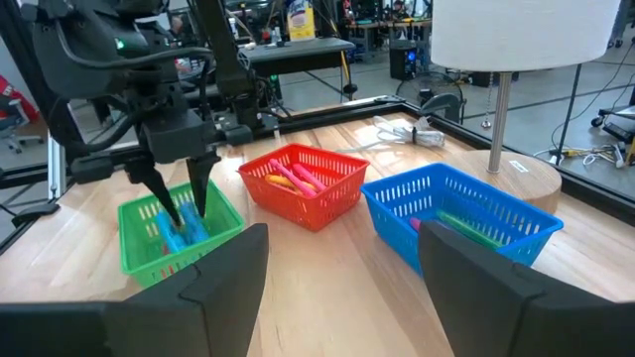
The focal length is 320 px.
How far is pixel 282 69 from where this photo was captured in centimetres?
100.8

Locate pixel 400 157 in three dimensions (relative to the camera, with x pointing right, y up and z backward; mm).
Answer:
(147, 40, -547)

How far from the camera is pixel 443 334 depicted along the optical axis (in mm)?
249

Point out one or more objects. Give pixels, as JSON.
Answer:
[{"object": "green basket", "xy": [140, 249]}]

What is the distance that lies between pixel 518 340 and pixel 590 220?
0.38 metres

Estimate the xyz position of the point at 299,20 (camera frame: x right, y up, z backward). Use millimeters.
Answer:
(-62, 663, -1320)

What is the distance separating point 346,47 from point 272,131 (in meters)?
0.44

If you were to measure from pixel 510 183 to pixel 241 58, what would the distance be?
0.52 metres

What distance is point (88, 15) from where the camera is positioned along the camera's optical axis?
0.770ft

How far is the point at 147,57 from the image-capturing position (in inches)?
10.79

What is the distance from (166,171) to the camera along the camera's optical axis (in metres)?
0.63

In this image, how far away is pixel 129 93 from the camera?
304 millimetres

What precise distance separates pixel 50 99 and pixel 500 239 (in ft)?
2.56

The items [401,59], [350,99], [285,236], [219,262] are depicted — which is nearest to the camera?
[219,262]

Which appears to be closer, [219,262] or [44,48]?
[219,262]

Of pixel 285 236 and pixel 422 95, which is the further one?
pixel 422 95

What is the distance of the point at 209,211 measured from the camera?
43.3cm

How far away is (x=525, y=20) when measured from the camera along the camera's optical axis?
0.892ft
